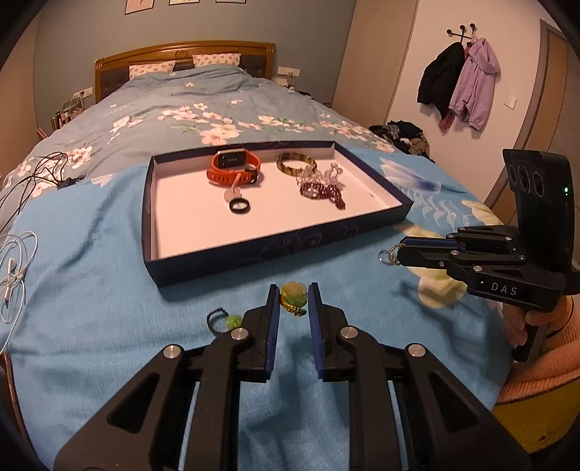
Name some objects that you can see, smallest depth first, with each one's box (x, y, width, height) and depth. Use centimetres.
- black ring: [206, 307, 23, 30], 14.8 cm
- shallow white box: [142, 141, 270, 144], 19.9 cm
- orange smartwatch: [207, 149, 54, 37], 25.1 cm
- brown bangle bracelet: [277, 153, 40, 24], 30.2 cm

